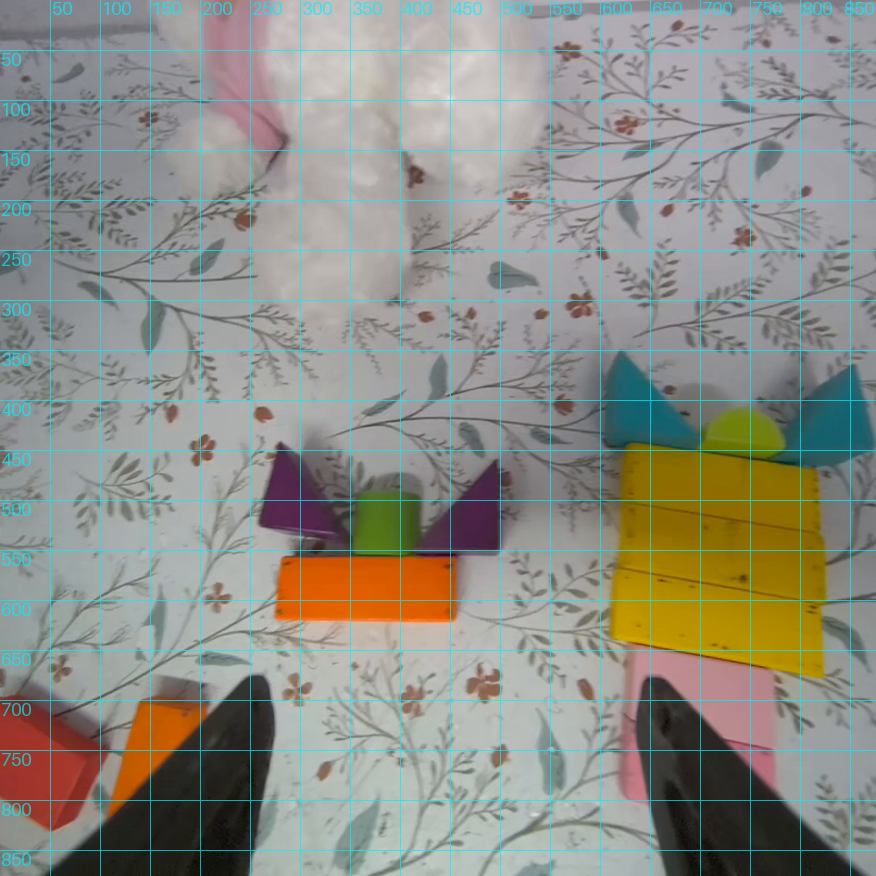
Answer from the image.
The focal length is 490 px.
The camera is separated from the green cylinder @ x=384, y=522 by 24.9cm.
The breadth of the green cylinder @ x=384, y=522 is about 3.3cm.
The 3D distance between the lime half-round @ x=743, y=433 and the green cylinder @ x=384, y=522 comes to 17.9cm.
